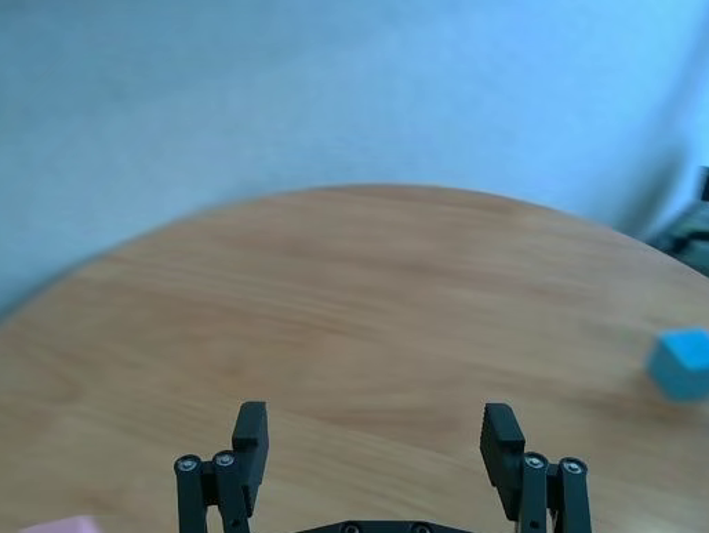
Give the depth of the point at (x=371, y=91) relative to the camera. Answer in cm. about 64 centimeters
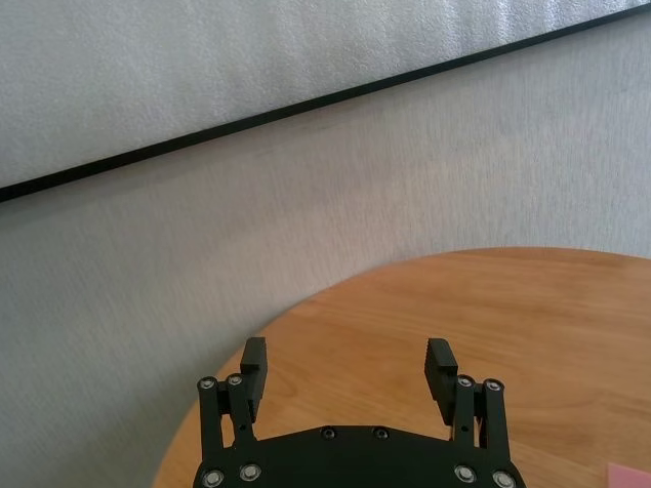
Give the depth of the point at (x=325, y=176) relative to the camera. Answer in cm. about 52 centimeters
